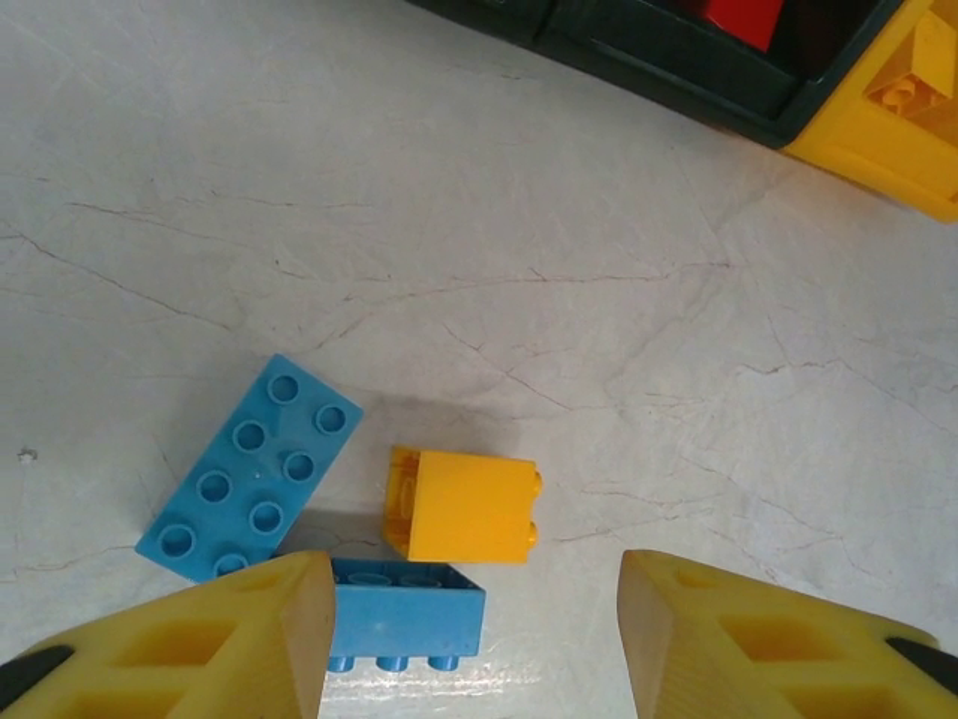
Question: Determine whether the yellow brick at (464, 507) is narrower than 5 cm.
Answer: Yep

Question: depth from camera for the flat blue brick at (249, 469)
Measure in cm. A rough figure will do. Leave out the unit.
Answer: 16

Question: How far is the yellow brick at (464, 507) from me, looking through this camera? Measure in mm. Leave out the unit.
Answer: 174

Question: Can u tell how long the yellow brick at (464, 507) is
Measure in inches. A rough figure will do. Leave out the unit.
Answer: 2

